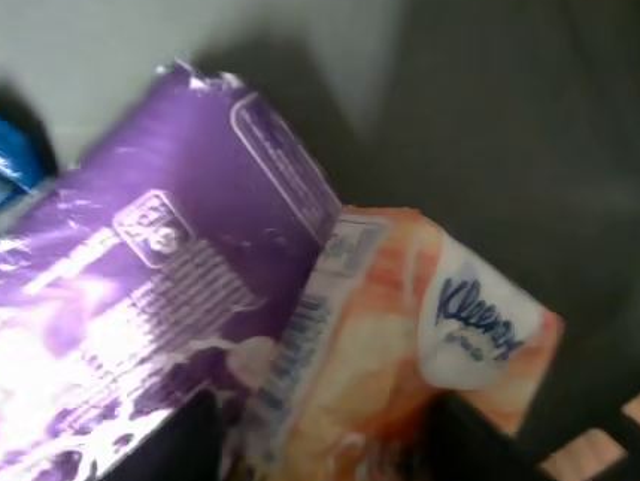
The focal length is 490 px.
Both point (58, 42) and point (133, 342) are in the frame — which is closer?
point (133, 342)

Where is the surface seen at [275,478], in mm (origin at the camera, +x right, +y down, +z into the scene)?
(-7, 35, 71)

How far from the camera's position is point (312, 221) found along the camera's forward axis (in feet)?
0.29

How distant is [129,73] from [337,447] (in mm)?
108

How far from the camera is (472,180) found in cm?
15.3

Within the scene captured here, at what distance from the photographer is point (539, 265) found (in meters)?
0.16

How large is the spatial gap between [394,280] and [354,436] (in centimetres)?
2.4

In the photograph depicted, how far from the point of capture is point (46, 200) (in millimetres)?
86

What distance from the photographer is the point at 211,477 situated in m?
0.08

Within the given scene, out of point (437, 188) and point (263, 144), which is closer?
point (263, 144)

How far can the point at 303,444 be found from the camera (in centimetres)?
7.0

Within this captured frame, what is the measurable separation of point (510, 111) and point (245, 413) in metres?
0.12

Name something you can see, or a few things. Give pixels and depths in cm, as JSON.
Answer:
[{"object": "purple packet", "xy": [96, 321], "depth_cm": 8.5}]

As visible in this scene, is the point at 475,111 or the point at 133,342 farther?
the point at 475,111

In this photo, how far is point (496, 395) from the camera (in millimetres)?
83

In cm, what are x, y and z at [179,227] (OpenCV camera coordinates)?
(-2.5, -0.2, 8.5)

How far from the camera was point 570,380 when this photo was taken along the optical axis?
16.6cm

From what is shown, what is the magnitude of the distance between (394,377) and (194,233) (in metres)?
0.04
